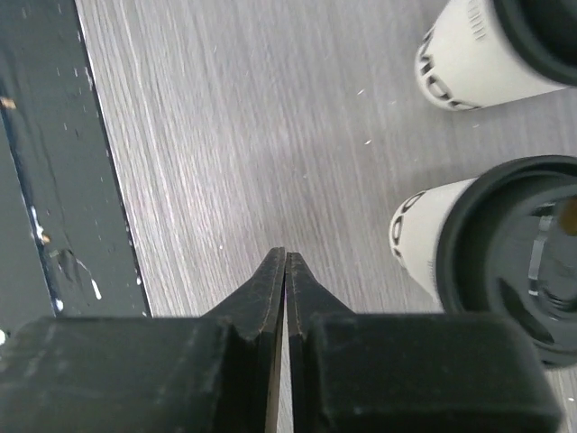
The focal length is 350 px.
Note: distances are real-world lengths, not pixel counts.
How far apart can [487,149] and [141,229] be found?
0.819 feet

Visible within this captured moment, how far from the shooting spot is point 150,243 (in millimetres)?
244

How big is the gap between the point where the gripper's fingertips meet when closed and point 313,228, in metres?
0.101

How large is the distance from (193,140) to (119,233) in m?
0.081

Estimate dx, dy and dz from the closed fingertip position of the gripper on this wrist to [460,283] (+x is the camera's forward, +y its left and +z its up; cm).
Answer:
(-1.0, -7.1, -0.9)

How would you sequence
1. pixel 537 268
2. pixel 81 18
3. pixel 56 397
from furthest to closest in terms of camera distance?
pixel 81 18 > pixel 537 268 > pixel 56 397

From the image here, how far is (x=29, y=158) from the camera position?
0.234m

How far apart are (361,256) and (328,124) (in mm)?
95

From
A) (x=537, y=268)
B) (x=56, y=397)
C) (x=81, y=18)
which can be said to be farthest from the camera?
(x=81, y=18)

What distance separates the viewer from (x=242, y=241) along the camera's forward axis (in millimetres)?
247

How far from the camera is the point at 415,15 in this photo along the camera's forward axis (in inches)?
9.46

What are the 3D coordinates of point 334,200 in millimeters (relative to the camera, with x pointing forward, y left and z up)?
(247, -31, 11)

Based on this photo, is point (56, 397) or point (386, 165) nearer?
point (56, 397)

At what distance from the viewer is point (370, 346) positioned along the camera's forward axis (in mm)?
32

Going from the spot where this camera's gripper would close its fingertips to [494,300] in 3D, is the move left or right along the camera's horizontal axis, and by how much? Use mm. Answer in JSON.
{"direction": "right", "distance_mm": 79}

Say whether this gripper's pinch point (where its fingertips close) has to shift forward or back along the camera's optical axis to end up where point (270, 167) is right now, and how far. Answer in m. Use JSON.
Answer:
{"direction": "forward", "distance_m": 0.094}

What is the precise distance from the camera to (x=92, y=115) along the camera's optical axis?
235 millimetres

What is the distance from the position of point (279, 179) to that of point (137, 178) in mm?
97

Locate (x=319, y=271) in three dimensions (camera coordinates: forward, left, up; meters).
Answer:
(0.250, -0.021, -0.039)

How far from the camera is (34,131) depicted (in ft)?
0.763

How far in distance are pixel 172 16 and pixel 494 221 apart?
0.230m

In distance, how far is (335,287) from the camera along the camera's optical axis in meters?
0.252

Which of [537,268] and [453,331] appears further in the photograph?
[537,268]

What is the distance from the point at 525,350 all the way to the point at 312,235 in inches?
8.49

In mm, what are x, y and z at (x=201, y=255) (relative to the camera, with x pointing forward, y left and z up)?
(246, 62, -28)

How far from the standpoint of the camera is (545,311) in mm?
132

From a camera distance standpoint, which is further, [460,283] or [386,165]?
[386,165]
